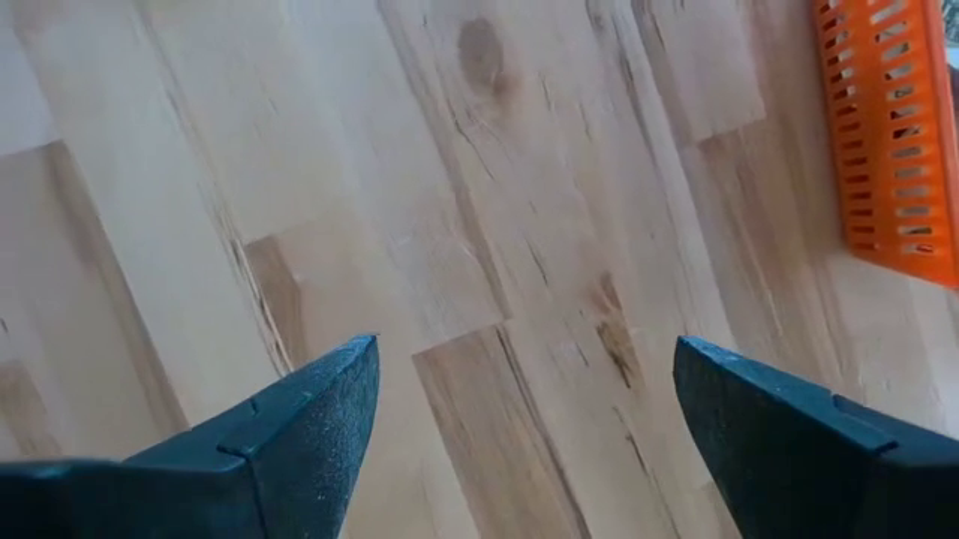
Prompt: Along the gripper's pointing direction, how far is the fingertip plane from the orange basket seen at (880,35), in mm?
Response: 99 millimetres

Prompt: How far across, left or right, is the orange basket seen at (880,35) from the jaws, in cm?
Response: right: 13.2 centimetres

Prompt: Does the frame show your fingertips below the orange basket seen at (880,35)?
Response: yes

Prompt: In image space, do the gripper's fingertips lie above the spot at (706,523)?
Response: yes

